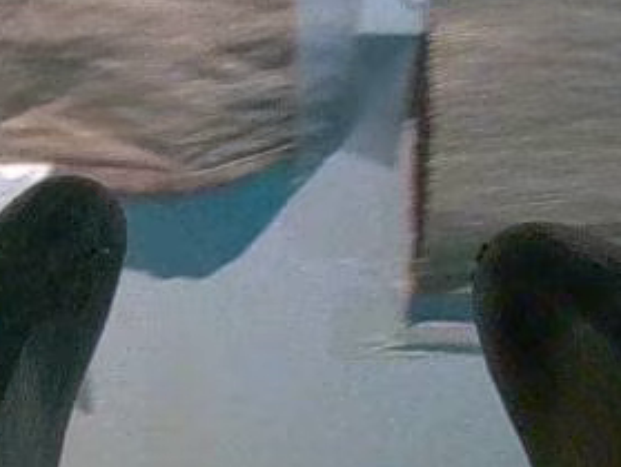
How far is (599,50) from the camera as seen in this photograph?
12.74 inches

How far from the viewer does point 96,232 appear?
0.097m

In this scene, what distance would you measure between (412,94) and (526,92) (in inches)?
1.64

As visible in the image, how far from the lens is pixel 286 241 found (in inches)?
15.44

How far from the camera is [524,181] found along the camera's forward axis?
349mm

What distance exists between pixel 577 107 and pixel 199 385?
222 millimetres

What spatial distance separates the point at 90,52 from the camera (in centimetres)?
31.5

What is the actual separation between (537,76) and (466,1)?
1.56 inches

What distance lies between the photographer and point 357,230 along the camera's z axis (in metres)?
0.390

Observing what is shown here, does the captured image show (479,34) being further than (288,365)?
No

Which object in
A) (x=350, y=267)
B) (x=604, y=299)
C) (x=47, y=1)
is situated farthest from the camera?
(x=350, y=267)

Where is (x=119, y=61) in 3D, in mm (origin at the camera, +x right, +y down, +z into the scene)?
(-69, -63, 316)

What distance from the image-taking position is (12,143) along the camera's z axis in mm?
333

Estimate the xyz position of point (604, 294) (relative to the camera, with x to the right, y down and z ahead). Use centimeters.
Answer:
(2.6, 0.5, 8.3)

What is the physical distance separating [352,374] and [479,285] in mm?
334

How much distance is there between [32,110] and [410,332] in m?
0.199

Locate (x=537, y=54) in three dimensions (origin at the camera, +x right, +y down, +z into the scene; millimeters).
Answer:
(81, -64, 322)

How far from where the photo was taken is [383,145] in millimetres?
367

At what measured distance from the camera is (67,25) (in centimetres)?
31.0

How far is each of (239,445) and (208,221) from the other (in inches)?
5.48

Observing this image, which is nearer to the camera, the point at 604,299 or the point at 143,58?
the point at 604,299

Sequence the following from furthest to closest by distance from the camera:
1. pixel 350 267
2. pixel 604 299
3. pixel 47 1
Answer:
pixel 350 267
pixel 47 1
pixel 604 299

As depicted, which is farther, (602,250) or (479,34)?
(479,34)
